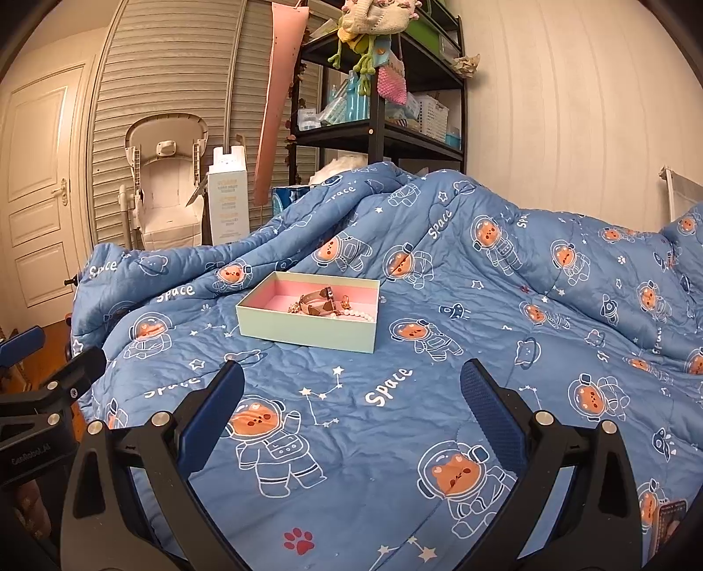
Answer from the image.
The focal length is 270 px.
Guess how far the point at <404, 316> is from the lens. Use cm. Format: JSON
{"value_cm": 44.8}
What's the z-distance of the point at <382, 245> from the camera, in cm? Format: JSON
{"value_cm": 52.1}
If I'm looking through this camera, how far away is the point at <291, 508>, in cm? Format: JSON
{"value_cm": 14.6}
